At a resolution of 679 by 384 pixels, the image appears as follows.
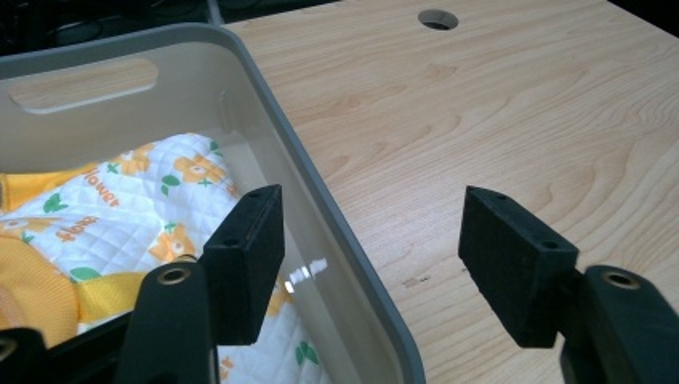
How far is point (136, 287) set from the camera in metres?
0.176

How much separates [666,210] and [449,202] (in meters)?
0.171

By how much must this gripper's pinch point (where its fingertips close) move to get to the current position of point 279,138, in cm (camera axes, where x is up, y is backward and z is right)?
(3.7, -7.6, -4.2)

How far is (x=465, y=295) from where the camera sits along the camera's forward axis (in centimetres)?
22.1

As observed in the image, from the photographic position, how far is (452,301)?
219mm

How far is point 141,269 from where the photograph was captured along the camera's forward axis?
186 millimetres

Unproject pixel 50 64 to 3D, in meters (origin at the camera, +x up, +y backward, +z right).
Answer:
(0.077, -0.207, -0.173)

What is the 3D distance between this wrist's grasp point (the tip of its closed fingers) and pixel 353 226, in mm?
135

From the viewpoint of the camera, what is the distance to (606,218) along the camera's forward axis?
26.0 cm

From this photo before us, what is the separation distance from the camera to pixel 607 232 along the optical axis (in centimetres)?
25.3

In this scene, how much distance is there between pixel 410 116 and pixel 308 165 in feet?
0.600

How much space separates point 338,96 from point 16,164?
9.71 inches

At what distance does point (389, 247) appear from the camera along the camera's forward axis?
239 mm

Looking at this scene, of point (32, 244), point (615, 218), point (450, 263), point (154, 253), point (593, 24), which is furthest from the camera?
point (593, 24)

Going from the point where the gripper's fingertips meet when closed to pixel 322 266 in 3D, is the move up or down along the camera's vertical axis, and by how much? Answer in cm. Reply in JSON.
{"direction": "down", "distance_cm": 3.3}

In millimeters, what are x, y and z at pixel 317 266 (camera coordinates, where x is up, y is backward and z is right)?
(-42, -198, -12)

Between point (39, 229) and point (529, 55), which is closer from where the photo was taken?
point (39, 229)

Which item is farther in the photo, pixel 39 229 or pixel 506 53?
pixel 506 53

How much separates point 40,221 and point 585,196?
0.359 metres

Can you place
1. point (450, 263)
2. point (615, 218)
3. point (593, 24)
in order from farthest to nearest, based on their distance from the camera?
1. point (593, 24)
2. point (615, 218)
3. point (450, 263)

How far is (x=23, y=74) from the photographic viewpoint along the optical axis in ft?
0.668

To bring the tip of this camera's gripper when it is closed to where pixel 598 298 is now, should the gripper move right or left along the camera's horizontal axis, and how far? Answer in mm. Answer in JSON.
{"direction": "right", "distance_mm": 34}

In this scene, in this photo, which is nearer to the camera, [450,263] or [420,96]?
[450,263]

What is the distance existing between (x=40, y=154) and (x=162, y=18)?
5.359 feet

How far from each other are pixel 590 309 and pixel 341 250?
0.099 metres

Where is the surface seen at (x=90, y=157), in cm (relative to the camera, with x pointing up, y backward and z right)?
(2.6, -25.5, -18.4)

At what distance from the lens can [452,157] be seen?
11.38 inches
